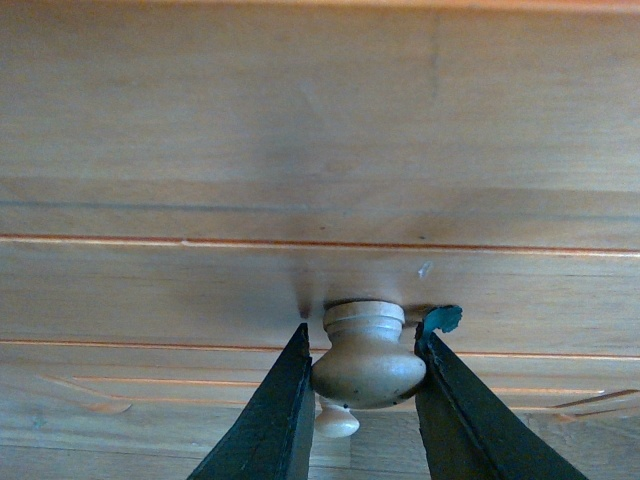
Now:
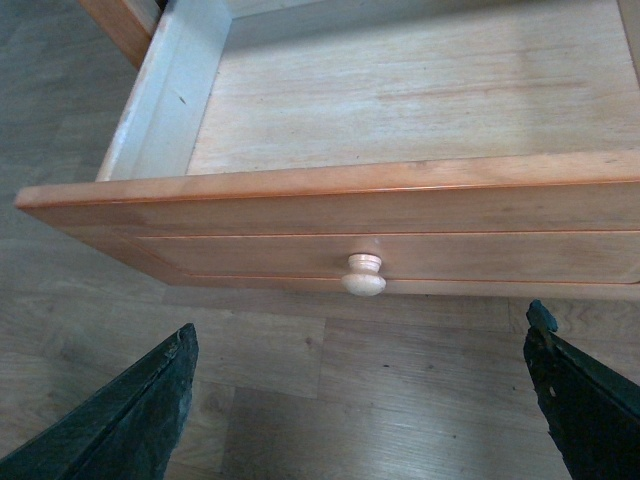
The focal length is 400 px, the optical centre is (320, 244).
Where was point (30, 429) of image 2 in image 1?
out of view
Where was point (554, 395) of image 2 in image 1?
on the gripper
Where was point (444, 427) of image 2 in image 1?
out of view
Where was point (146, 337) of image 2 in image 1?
out of view
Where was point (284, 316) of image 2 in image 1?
out of view
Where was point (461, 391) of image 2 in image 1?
out of view
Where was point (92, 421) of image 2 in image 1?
on the gripper
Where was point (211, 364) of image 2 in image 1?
out of view
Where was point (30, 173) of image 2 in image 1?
out of view
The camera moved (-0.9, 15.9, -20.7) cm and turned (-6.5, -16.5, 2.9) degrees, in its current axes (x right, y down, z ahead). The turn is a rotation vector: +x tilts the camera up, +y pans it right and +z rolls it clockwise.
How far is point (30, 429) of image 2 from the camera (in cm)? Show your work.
Match in image 1: out of view, so can't triangulate
Estimated depth ≈ 64.5 cm
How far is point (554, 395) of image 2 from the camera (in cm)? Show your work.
Match in image 1: it moves with the camera, so can't triangulate
Estimated depth ≈ 8.7 cm
